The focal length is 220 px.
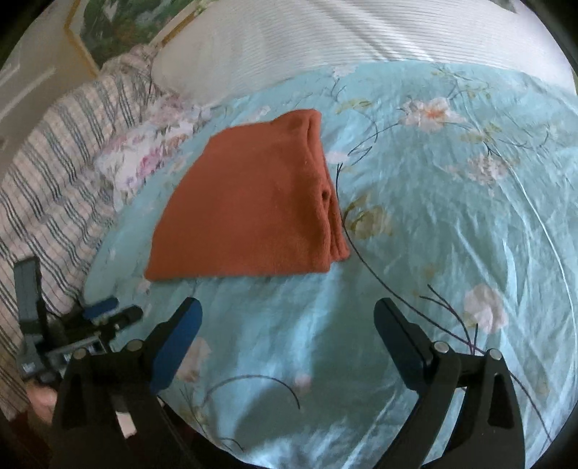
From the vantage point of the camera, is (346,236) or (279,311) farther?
(346,236)

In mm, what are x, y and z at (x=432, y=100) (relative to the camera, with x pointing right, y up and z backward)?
(238, 225, -249)

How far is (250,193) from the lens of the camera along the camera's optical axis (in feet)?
0.74

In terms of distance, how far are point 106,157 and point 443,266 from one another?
0.80m

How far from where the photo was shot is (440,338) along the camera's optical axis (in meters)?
0.09

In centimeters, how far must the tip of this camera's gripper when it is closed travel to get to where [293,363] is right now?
5.0

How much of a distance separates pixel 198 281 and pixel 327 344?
148mm

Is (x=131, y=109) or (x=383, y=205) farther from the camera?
(x=131, y=109)

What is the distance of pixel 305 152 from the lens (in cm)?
22.4

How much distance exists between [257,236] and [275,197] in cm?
4.2

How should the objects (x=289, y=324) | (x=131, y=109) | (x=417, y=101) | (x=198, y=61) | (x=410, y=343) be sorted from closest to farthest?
(x=410, y=343) → (x=289, y=324) → (x=417, y=101) → (x=198, y=61) → (x=131, y=109)

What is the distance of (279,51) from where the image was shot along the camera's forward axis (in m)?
0.43

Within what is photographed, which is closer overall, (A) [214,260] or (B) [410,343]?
(B) [410,343]

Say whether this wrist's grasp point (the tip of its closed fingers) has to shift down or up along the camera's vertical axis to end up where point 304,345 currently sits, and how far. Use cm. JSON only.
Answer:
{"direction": "down", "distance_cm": 3.7}

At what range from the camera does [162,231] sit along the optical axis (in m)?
0.25

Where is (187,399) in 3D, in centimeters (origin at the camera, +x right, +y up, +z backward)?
(-8.4, -13.9, -14.2)

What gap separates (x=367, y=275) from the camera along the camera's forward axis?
0.508 feet

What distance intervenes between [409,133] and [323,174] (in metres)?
0.15

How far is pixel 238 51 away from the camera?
446 mm

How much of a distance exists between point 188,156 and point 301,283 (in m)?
0.50

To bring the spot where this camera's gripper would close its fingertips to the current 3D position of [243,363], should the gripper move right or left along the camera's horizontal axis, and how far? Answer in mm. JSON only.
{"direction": "left", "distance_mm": 33}

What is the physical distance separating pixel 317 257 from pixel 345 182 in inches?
4.40

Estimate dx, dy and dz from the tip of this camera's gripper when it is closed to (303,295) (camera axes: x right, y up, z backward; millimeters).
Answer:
(13, -7, -38)

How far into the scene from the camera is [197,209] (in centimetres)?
24.8

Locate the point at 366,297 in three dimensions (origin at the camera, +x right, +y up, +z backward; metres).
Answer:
(0.056, -0.041, -0.145)

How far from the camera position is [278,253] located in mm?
177

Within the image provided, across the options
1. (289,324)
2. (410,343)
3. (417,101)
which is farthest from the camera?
(417,101)
